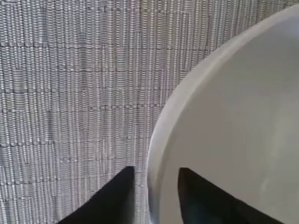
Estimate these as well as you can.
(1) How far from the camera would you say the white bowl @ (274, 129) is? Reply in plain English.
Solution: 16.1 centimetres.
(2) am i left of the white bowl @ (274, 129)
Return a boolean.
Solution: True
